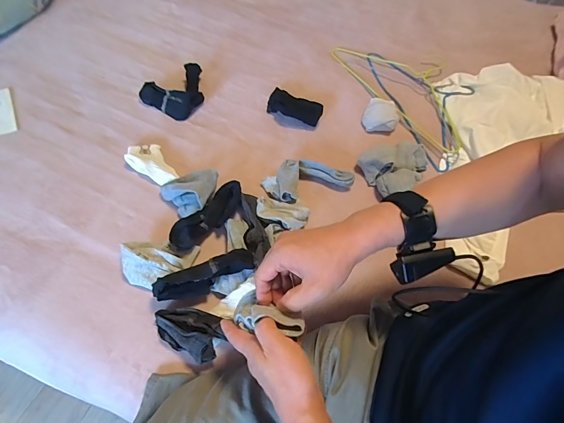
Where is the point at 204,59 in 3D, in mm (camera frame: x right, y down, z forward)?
(-206, -404, 915)

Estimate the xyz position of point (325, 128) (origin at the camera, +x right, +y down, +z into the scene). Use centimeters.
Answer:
(10.3, -19.3, 80.3)

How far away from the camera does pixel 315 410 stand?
13.12 inches

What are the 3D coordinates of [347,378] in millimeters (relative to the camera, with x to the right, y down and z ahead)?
(85, 219, 452)

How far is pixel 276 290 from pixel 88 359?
13.38 inches

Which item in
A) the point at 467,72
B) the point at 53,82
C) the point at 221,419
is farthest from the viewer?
the point at 467,72

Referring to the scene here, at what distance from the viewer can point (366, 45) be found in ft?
3.216

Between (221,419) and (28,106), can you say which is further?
(28,106)

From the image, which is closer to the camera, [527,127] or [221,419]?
[221,419]

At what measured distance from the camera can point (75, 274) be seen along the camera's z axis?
1.924ft

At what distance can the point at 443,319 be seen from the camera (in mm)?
445

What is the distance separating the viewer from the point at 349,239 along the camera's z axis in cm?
38.3

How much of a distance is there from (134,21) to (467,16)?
1.017 m

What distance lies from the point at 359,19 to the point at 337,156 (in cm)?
59.2

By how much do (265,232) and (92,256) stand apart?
0.305m

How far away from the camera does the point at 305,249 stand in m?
0.381

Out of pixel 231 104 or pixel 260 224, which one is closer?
pixel 260 224

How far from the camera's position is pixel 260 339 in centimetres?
36.9

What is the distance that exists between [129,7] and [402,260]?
1.099m

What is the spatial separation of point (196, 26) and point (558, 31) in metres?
1.060

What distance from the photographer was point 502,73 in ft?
2.816

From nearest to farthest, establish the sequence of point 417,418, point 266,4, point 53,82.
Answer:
point 417,418 → point 53,82 → point 266,4

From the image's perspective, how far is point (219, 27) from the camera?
998mm
